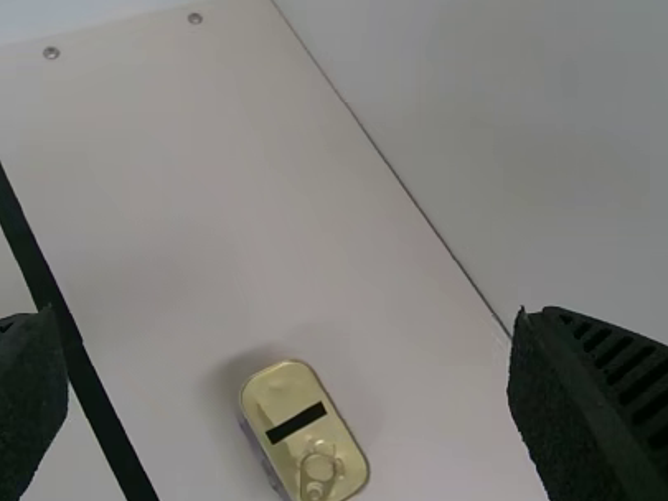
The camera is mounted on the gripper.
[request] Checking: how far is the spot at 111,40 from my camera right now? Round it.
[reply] 61cm.
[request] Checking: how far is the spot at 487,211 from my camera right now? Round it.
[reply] 51cm.
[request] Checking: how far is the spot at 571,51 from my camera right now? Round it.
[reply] 40cm.
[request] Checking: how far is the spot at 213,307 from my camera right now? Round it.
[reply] 50cm.
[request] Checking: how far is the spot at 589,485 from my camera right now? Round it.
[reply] 8cm.
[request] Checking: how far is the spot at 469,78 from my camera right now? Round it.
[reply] 48cm.
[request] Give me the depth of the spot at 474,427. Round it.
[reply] 49cm.
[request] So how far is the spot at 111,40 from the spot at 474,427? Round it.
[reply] 47cm.
